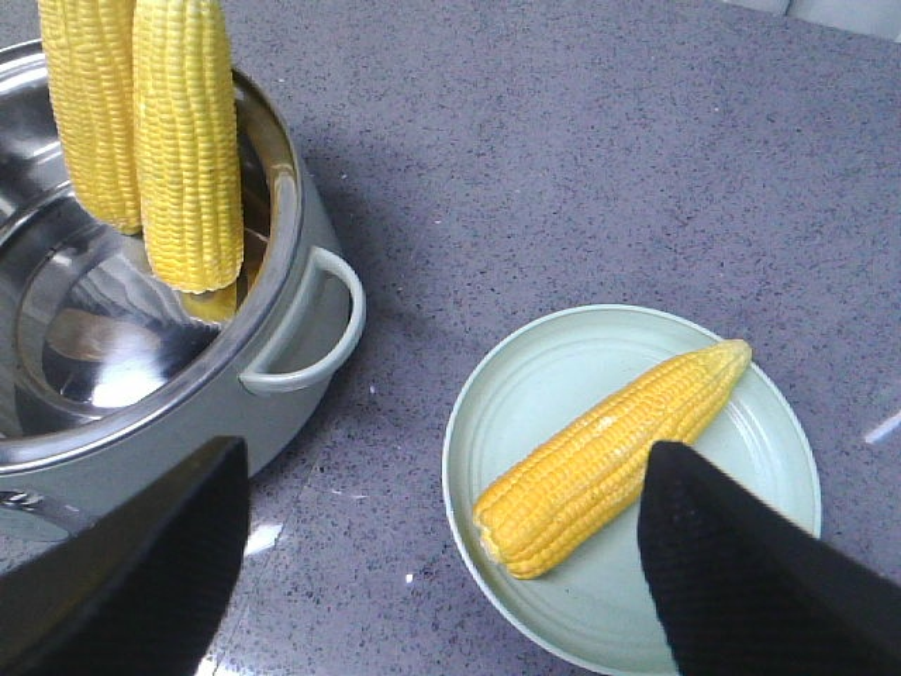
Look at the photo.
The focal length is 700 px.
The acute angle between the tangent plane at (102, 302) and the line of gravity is 85°.
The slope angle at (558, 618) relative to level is 31°.
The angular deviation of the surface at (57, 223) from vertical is 43°.
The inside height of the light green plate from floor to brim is 21 mm.
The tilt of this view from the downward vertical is 25°.
